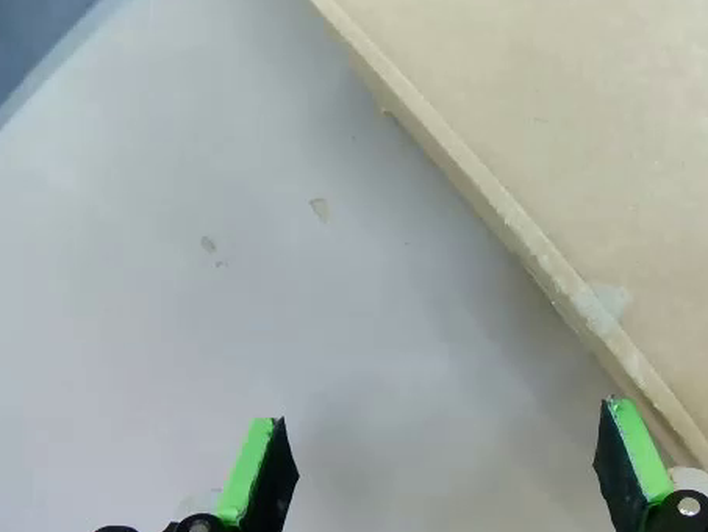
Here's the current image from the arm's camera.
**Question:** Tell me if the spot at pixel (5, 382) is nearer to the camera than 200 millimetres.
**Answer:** no

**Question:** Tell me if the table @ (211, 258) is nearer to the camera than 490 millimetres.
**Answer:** yes

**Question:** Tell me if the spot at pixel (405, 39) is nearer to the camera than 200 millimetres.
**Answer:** yes

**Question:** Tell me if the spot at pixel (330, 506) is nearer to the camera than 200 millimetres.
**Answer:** no

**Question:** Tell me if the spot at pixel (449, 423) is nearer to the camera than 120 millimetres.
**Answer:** no

